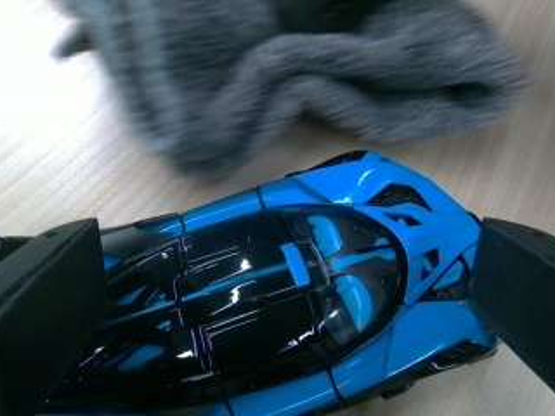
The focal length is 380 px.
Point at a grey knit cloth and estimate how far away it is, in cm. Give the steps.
Location: (222, 73)
Edge pixels: (117, 86), (519, 86)
Span in the image = 519 - 117 = 402 px
Actual span ≈ 13.9 cm
Depth = focal length * actual span / span in the image = 380 * 13.9 / 402 = 13.1 cm
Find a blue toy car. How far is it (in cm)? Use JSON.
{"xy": [288, 290], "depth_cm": 9.7}
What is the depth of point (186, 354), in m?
0.091
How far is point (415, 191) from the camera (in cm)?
11.5
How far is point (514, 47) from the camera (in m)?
0.178
